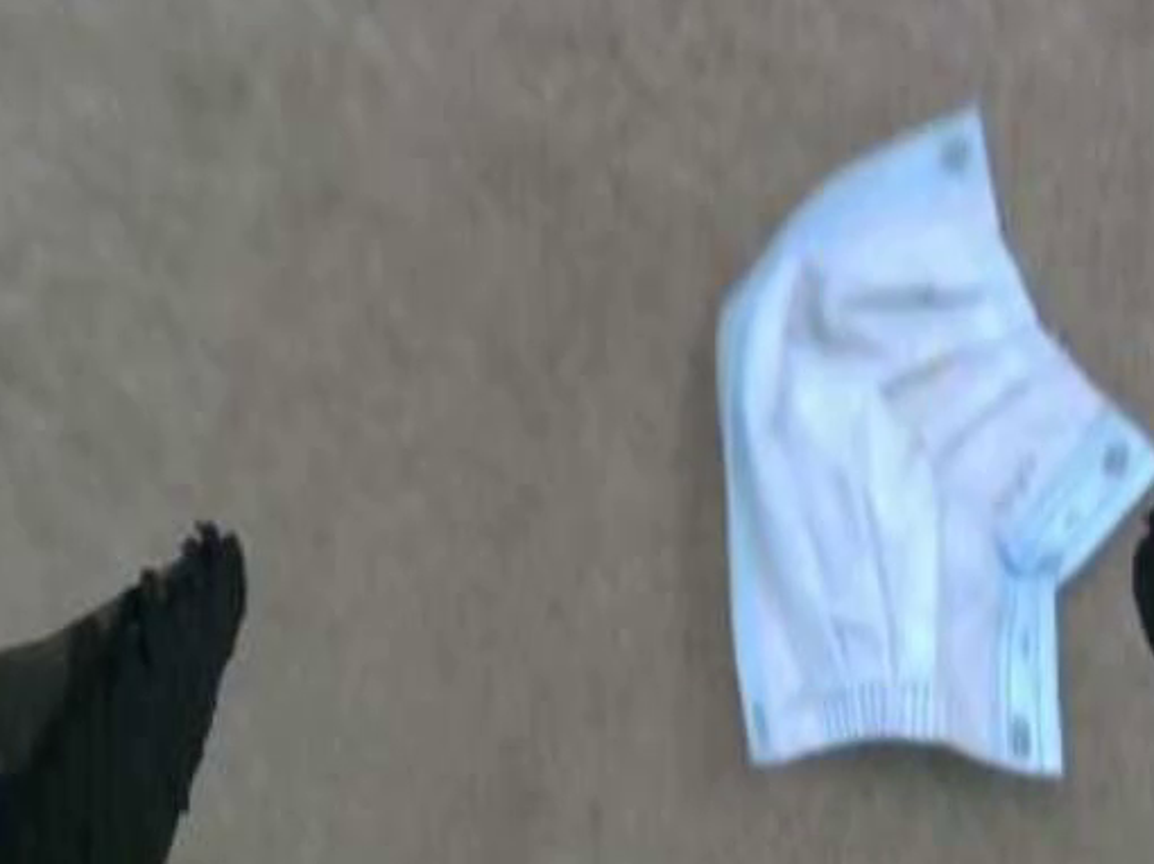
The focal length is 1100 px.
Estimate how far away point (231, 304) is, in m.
0.289
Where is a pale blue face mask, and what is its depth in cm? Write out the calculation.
Pixel: (926, 464)
Opposite edges: (728, 459), (1144, 435)
Span in the image = √((1144 − 728)² + (459 − 435)²) = 417 px
Real span ≈ 11.2 cm
Depth = focal length × real span ÷ span in the image = 1100 × 11.2 ÷ 417 = 29.5 cm
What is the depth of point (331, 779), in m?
0.269
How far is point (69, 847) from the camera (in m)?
0.087
